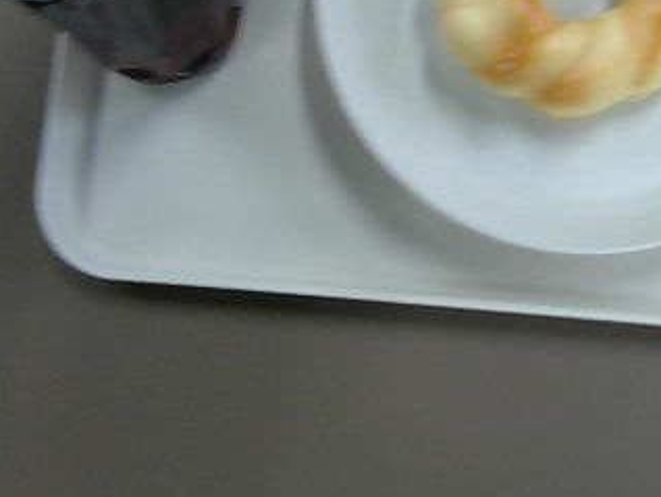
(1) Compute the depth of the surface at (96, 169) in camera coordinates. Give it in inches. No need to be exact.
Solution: About 15 inches from the camera.
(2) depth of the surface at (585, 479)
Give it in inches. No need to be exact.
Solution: It's roughly 13 inches from the lens.
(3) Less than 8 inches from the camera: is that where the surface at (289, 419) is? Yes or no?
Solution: no
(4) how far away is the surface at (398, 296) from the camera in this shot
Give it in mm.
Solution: Depth: 350 millimeters.
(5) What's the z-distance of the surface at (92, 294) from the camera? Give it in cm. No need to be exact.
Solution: 38 centimeters from the camera.
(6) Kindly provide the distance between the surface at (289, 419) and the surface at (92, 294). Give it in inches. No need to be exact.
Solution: My estimate is 4 inches.
